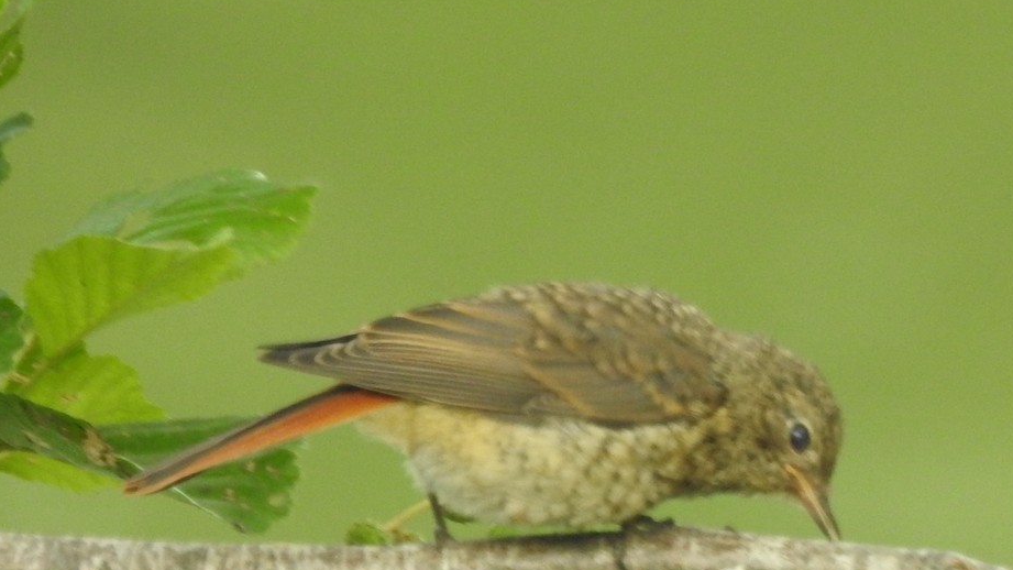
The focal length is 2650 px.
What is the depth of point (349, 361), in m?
0.515
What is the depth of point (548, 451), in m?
0.530
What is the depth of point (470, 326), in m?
0.545
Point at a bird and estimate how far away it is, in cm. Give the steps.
Position in the image: (558, 404)
Opposite edges: (130, 478), (837, 415)
Size in pixels = √((837 − 130)² + (478 − 415)²) = 710 px
Real size ≈ 14.5 cm
Depth = focal length × real size / size in pixels = 2650 × 14.5 / 710 = 54.1 cm
